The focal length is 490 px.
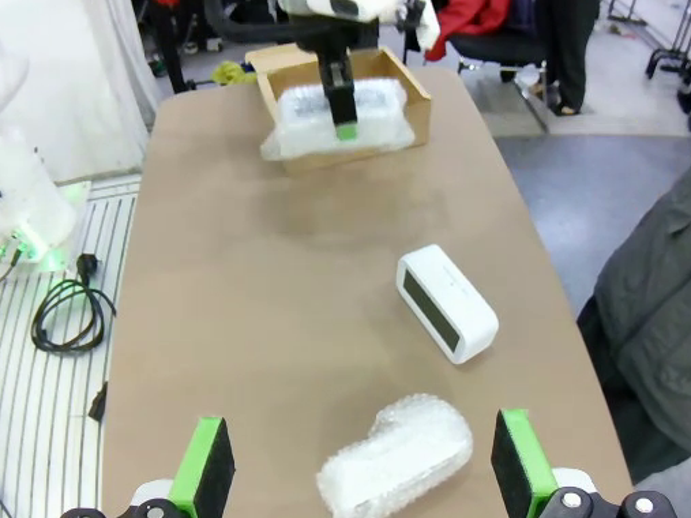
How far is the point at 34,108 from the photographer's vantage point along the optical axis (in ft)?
5.540

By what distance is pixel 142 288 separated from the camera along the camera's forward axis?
25.40 inches

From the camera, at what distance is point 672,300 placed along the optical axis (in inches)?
21.75

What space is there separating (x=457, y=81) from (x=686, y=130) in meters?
2.351

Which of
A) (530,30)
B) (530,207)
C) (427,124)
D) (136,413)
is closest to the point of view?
(136,413)

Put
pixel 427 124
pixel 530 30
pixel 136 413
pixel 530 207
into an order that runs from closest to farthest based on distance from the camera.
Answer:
1. pixel 136 413
2. pixel 427 124
3. pixel 530 207
4. pixel 530 30

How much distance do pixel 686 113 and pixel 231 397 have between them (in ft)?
10.421

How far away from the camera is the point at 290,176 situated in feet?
2.519

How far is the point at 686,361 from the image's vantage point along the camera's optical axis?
529 millimetres

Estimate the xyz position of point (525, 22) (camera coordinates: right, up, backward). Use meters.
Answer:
(0.863, 1.160, -2.121)

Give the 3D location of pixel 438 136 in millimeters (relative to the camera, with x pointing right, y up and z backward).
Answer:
(157, 209, -823)

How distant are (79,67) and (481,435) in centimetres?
186.4

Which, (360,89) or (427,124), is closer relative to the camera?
(360,89)

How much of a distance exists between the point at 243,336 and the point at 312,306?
9.5 cm

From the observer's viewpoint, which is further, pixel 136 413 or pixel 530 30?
pixel 530 30

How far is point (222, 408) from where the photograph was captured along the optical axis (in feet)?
1.764

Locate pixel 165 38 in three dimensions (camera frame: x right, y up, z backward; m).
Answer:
(-0.792, 0.977, -1.950)

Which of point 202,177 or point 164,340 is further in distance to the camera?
point 202,177

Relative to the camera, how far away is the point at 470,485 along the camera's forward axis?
472mm

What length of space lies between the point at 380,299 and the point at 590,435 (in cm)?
30.7

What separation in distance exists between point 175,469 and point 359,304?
0.298 m

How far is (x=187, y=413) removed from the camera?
1.751 feet

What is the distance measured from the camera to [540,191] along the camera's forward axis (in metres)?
2.045
